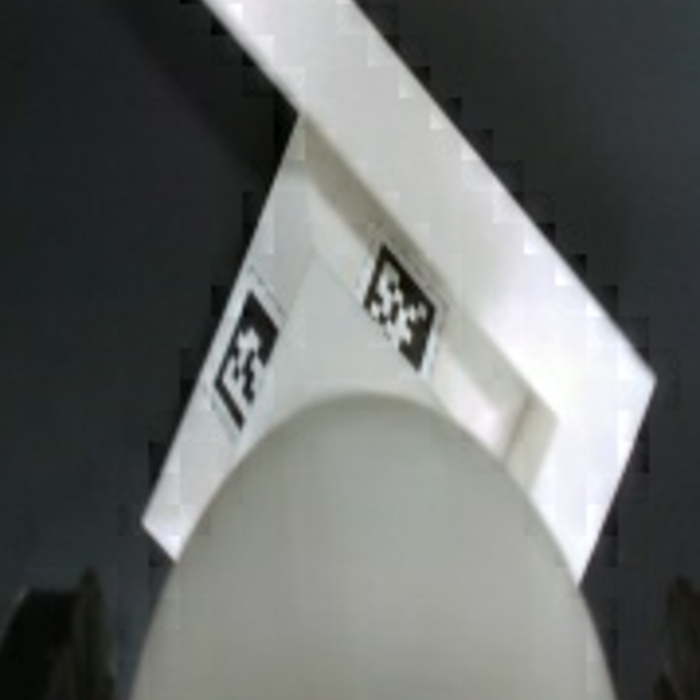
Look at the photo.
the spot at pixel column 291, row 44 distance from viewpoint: 16 centimetres
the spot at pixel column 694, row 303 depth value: 20 centimetres
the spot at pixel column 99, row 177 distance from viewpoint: 19 centimetres
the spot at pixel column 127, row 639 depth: 20 centimetres
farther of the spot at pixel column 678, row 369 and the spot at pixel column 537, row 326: the spot at pixel column 678, row 369
